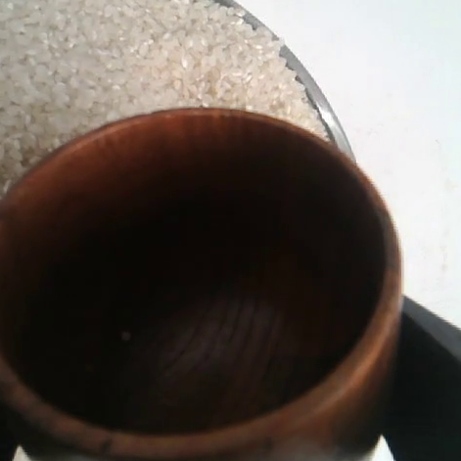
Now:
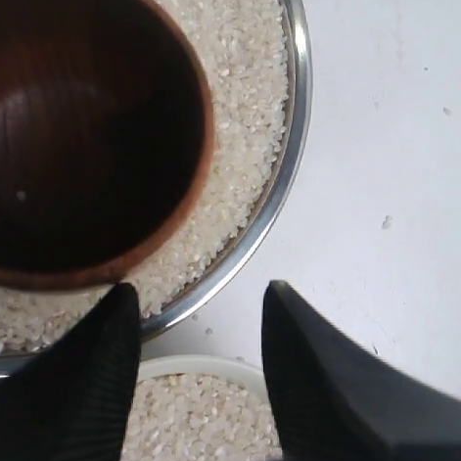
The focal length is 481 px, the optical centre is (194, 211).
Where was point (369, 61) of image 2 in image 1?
[415, 267]
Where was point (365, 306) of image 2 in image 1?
out of view
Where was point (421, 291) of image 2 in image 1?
out of view
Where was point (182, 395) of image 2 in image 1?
out of view
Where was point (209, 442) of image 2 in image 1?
out of view
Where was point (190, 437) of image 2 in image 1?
out of view
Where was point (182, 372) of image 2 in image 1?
out of view
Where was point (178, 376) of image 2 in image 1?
out of view
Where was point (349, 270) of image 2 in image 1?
out of view
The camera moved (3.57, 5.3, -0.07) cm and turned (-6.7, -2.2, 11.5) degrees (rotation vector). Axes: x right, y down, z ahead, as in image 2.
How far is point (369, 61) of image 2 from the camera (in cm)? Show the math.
Match in image 1: (415, 267)
Lens distortion: small
Corrected for the turn = (415, 267) rotated by (6.7, 2.2, -11.5) degrees = (439, 164)
Parallax in y = 164 − 61 = 103 px
Pixels from centre = 164 − 211 = -47 px
Depth = (focal length × move down − pixels from centre × move ahead) ÷ parallax = (481 × 5.3 − (-47) × (-0.07)) ÷ 103 = (2549.3 − 3.29) ÷ 103 = 2546.01 ÷ 103 = 24.7 cm
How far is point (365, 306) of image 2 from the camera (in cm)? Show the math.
Match in image 1: out of view, so can't triangulate
Depth by eye ≈ 23.6 cm
